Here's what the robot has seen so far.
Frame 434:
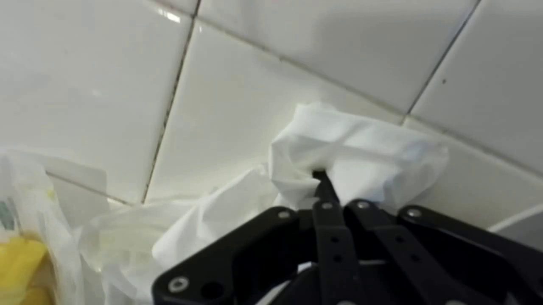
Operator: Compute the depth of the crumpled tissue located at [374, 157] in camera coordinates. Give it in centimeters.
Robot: 15.1
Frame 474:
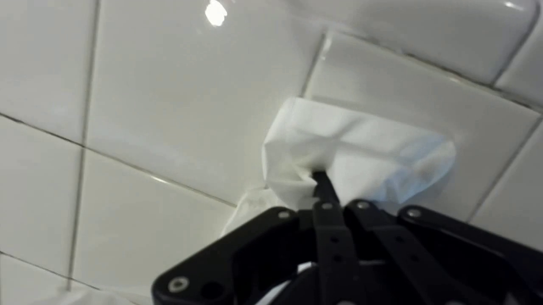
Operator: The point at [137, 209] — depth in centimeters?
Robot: 19.9
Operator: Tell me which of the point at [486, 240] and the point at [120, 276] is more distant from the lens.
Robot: point at [120, 276]
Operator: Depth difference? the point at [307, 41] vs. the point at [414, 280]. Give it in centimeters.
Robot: 7.0
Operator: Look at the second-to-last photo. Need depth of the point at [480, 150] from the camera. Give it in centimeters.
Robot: 15.8
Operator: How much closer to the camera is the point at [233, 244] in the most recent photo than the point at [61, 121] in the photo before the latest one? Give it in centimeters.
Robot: 6.2
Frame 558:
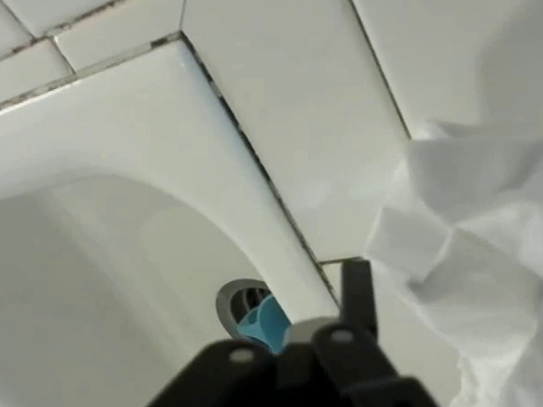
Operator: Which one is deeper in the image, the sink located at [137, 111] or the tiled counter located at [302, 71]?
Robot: sink
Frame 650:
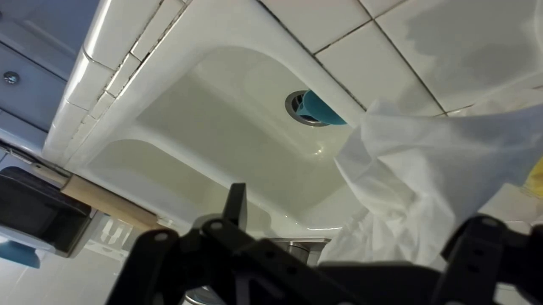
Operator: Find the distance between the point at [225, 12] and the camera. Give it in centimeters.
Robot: 24.7
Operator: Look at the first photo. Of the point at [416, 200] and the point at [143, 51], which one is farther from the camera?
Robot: point at [416, 200]
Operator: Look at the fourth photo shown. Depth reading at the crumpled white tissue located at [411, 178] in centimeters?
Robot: 15.7
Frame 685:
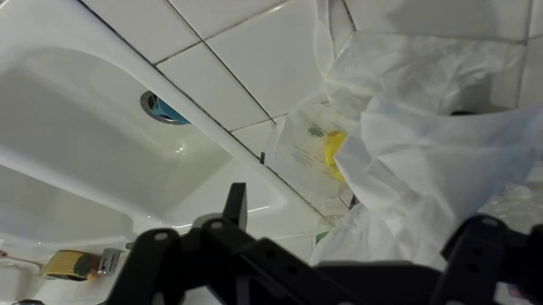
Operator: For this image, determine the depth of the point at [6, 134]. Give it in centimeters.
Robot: 50.5
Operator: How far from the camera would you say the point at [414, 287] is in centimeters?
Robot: 8.6
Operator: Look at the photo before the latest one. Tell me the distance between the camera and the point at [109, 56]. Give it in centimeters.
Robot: 34.9
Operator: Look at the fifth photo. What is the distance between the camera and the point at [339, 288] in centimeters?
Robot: 7.5
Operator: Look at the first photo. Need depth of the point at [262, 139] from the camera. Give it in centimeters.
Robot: 16.2
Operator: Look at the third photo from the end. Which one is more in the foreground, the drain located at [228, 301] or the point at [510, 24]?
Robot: point at [510, 24]
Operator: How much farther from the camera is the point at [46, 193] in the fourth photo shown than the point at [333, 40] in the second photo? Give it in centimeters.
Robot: 69.7
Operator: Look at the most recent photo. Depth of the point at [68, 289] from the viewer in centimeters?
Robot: 99.3
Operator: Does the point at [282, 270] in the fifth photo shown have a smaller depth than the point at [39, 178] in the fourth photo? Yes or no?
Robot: yes
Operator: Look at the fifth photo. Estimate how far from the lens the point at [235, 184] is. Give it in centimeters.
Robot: 15.0
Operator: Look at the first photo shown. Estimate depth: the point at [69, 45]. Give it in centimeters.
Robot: 14.9
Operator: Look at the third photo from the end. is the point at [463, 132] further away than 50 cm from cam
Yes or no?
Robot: no
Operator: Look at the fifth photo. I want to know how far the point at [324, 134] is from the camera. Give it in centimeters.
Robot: 34.6
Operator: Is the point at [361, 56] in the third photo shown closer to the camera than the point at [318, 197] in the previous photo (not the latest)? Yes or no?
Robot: yes
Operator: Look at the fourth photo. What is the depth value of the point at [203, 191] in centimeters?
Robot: 98.2
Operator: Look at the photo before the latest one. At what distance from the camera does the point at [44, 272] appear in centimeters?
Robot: 104.4
